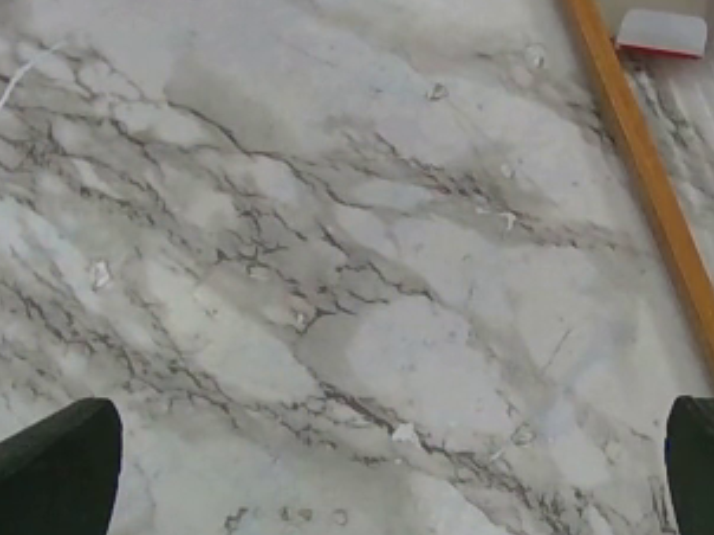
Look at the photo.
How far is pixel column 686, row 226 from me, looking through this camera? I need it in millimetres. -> Close to 329 millimeters.
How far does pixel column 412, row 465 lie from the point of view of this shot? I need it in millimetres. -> Roughly 330 millimeters from the viewpoint.
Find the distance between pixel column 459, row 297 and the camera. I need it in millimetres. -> It's about 347 millimeters away.
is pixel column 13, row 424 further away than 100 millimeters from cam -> yes
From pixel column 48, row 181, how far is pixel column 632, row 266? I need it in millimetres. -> I get 221 millimeters.
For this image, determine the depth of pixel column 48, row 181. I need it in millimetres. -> Its depth is about 349 millimeters.
